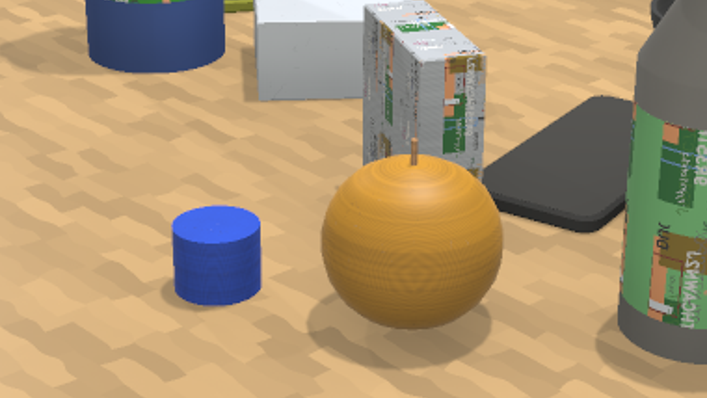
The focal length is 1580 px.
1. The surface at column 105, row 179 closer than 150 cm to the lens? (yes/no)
Yes
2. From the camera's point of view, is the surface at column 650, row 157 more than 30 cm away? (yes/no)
Yes
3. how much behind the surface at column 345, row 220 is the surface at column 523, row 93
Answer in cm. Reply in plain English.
The camera's distance to the surface at column 523, row 93 is greater than its distance to the surface at column 345, row 220 by 25.7 cm.
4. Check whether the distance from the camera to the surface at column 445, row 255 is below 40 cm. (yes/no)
No
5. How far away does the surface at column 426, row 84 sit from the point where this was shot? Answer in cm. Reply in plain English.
From the viewpoint of this photo, the surface at column 426, row 84 is 64.0 cm away.
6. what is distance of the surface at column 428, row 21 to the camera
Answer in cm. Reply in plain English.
In camera coordinates, the surface at column 428, row 21 has a depth of 68.0 cm.
